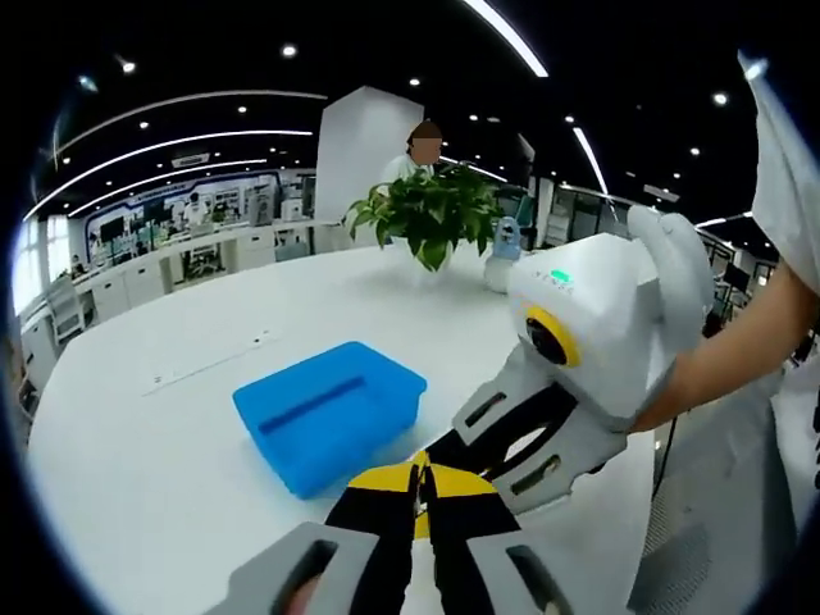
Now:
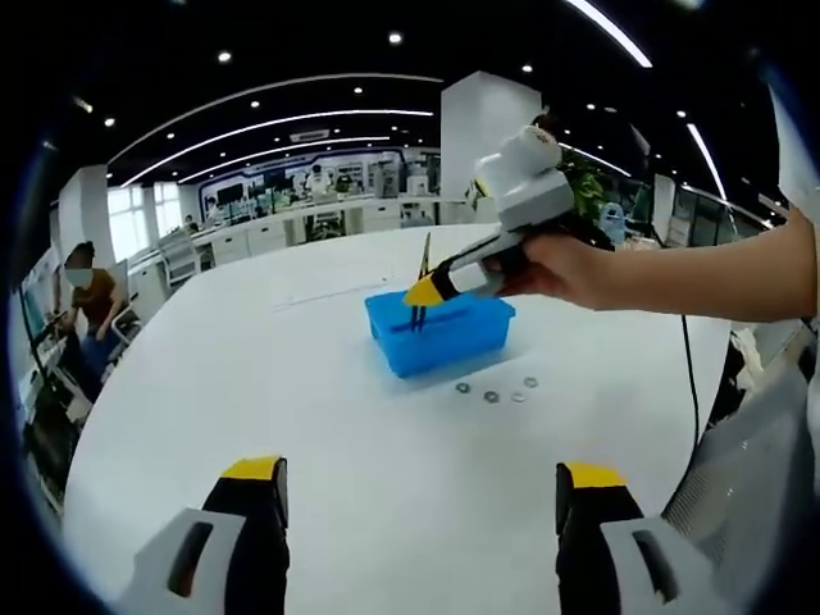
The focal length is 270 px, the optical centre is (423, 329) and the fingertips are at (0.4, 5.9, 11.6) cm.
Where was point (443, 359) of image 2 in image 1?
[347, 461]
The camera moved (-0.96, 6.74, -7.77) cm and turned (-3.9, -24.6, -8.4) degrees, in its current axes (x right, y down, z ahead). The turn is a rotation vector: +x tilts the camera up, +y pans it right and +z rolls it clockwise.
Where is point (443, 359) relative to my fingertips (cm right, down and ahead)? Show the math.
In image 1: (347, 461)
Lens distortion: too large to triangulate
Depth by eye ≈ 31.4 cm
Right of the camera = (x - centre x) × depth / focal length = (443 - 423) × 31.4 / 270 = 2.3 cm
Down from the camera = (y - centre y) × depth / focal length = (359 - 329) × 31.4 / 270 = 3.5 cm
Offset = (right, down, depth) - fingertips = (2.3, 3.5, 31.4) - (0.4, 5.9, 11.6) = (1.9, -2.4, 19.8) cm
Would the fingertips close on that exact spot? no
